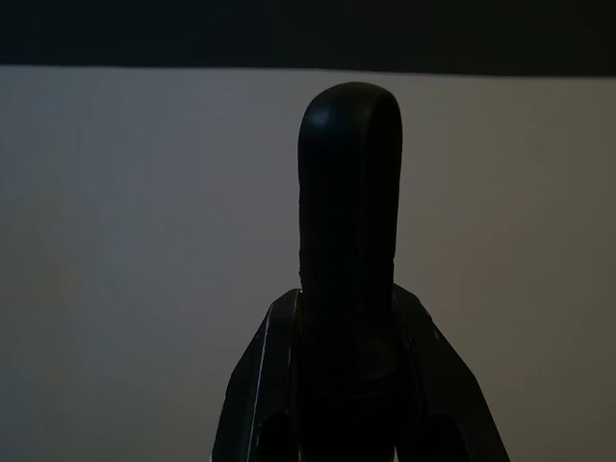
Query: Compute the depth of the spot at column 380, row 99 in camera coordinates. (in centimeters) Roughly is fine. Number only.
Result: 7
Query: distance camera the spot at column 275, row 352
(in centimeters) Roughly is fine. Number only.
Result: 7
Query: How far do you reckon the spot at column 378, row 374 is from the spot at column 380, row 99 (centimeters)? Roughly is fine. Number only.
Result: 5
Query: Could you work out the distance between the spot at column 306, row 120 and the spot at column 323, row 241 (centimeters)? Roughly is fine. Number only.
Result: 2
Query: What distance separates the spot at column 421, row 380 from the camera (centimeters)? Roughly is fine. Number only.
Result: 7
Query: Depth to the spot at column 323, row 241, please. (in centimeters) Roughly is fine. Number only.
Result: 7
